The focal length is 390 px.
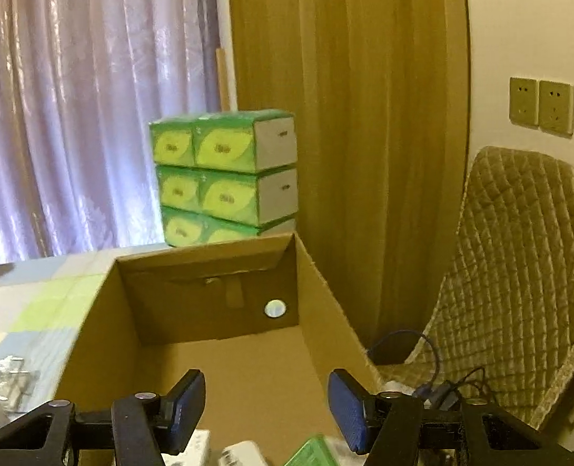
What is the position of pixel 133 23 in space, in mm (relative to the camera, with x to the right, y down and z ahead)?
(-581, -849, 1320)

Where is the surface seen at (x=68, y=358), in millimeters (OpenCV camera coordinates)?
(-164, 91, 254)

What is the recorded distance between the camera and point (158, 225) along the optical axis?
163.4 cm

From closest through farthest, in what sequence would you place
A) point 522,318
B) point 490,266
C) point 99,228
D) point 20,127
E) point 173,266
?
point 173,266
point 522,318
point 490,266
point 20,127
point 99,228

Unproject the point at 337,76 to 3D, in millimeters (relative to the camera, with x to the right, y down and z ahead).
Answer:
(101, -307, 724)

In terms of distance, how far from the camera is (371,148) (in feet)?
2.585

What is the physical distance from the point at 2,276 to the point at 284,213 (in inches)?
24.35

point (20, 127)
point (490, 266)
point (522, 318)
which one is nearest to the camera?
point (522, 318)

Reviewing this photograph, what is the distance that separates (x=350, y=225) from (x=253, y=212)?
319mm

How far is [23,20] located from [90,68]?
393mm

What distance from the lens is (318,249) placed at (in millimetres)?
842

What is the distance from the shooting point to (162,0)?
4.269ft

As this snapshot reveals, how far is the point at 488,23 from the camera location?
657mm

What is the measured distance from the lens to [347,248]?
33.85 inches

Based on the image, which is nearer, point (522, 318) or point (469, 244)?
point (522, 318)

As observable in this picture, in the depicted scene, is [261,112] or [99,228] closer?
[261,112]

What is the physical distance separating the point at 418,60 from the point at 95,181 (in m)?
1.342

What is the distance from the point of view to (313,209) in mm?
809

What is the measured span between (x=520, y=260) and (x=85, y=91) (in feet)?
5.169

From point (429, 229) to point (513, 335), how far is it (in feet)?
1.162

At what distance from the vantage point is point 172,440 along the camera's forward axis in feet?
0.288

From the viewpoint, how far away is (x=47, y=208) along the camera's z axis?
147.4 cm
